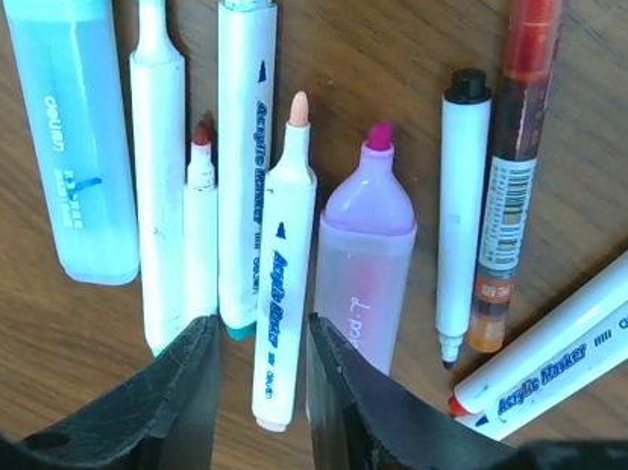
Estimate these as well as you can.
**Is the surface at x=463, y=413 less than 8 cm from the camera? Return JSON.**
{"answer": false}

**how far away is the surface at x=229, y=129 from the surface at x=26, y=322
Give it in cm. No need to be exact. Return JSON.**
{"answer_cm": 11}

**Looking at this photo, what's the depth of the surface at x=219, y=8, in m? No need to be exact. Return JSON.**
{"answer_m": 0.13}

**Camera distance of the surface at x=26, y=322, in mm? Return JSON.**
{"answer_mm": 194}

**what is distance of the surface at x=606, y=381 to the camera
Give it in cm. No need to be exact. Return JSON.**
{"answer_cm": 18}

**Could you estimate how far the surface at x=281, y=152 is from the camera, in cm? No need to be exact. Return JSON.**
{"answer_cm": 15}

